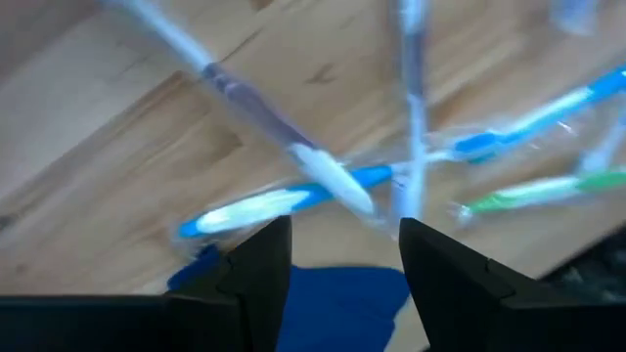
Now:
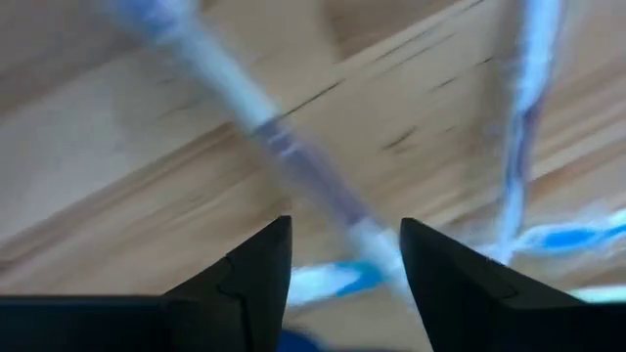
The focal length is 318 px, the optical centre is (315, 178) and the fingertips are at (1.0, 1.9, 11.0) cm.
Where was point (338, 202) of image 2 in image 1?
[281, 135]
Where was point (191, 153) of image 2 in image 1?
[152, 101]
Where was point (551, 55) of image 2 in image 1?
out of view
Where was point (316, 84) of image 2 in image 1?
[240, 35]
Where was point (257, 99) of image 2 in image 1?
[197, 50]
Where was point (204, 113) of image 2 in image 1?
[159, 64]
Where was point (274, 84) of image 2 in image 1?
[207, 36]
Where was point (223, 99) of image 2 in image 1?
[171, 52]
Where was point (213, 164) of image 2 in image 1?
[172, 110]
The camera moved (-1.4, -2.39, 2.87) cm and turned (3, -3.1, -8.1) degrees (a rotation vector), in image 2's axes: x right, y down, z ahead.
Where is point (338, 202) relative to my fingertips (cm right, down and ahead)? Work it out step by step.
Match in image 1: (281, 135)
Lens distortion: small
With the camera's turn undone = (281, 135) rotated by (-3, 3.1, 8.1) degrees = (304, 149)
Disparity in y = 149 - 202 = -53 px
Pixels from centre = 149 - 178 = -29 px
Depth = (focal length · move down - pixels from centre · move ahead) / disparity = (318 · (-2.39) - (-29) · 2.87) / (-53) = (-760.02 - (-83.23)) / (-53) = -676.79 / (-53) = 12.8 cm
Right of the camera = (x - centre x) · depth / focal length = (338 - 315) · 12.8 / 318 = 0.9 cm
Down from the camera = (y - centre y) · depth / focal length = (202 - 178) · 12.8 / 318 = 1.0 cm
From the fingertips = (right, down, depth) - fingertips = (0.9, 1.0, 12.8) - (1.0, 1.9, 11.0) = (-0.1, -0.9, 1.8) cm
Between the fingers? no
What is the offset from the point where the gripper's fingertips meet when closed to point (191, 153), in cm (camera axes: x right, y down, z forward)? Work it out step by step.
Match in image 1: (152, 101)
Lens distortion: small
With the camera's turn undone = (152, 101) rotated by (-3, 3.1, 8.1) degrees = (186, 100)
Disparity in y = 100 - 153 = -53 px
Pixels from centre = 100 - 178 = -78 px
Depth = (focal length · move down - pixels from centre · move ahead) / disparity = (318 · (-2.39) - (-78) · 2.87) / (-53) = (-760.02 - (-223.86)) / (-53) = -536.16 / (-53) = 10.1 cm
Right of the camera = (x - centre x) · depth / focal length = (191 - 315) · 10.1 / 318 = -3.9 cm
Down from the camera = (y - centre y) · depth / focal length = (153 - 178) · 10.1 / 318 = -0.8 cm
From the fingertips = (right, down, depth) - fingertips = (-3.9, -0.8, 10.1) - (1.0, 1.9, 11.0) = (-4.9, -2.7, -0.9) cm
Between the fingers? no
